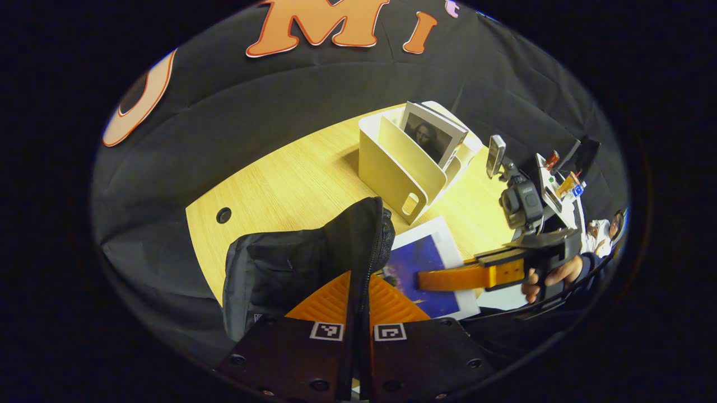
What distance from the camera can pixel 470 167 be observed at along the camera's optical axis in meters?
0.57

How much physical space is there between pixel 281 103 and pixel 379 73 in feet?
1.25

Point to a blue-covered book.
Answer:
(417, 254)

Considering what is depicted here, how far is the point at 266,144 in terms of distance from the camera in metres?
0.49

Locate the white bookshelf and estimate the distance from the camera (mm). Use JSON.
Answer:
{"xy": [392, 168], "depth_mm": 356}

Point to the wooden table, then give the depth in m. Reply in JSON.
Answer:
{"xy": [291, 179], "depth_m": 0.495}

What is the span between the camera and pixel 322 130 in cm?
61.0

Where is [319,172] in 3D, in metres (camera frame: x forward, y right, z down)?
(0.513, -0.109, -0.114)

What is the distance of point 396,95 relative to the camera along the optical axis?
0.64m

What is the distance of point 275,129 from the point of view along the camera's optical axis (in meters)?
0.47

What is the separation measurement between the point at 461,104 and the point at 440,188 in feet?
2.43

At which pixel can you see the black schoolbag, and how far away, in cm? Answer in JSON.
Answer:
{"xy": [302, 263], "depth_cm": 31.1}

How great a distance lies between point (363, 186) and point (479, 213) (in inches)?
15.03

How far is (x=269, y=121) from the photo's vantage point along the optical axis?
1.398 feet

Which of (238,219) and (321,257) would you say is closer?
(321,257)

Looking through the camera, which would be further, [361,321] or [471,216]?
[471,216]

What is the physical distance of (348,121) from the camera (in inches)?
25.34

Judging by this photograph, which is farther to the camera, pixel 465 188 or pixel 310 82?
pixel 465 188

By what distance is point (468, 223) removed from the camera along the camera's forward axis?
0.45 metres

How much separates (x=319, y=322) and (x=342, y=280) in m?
0.06

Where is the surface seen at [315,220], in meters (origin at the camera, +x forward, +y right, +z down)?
(0.435, -0.103, 0.040)
